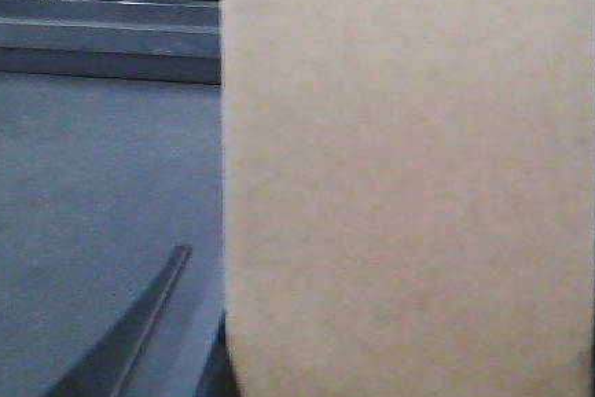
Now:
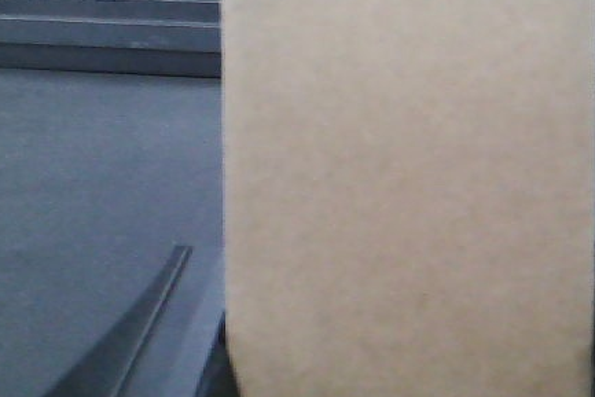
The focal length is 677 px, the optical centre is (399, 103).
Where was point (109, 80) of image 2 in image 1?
[131, 87]
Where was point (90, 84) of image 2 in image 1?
[112, 91]
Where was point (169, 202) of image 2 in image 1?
[191, 217]
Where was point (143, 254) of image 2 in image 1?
hidden
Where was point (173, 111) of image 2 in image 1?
[196, 120]
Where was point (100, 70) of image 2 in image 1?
[123, 77]
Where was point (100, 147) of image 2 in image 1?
[122, 157]
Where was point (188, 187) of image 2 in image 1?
[211, 201]
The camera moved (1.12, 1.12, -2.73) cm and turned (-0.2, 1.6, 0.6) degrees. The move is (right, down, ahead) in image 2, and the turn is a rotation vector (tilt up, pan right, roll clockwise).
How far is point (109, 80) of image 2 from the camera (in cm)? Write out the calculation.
Match in image 1: (131, 87)
Lens distortion: small
Without the rotation = (131, 87) rotated by (0.2, -1.6, -0.6) degrees = (109, 87)
Parallax in y = 87 - 80 = 7 px, too small to triangulate
Estimated depth ≈ 102.0 cm
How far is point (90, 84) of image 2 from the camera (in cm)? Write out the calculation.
Match in image 1: (112, 91)
Lens distortion: small
Without the rotation = (112, 91) rotated by (0.2, -1.6, -0.6) degrees = (89, 92)
Parallax in y = 92 - 84 = 8 px, too small to triangulate
Estimated depth ≈ 99.8 cm
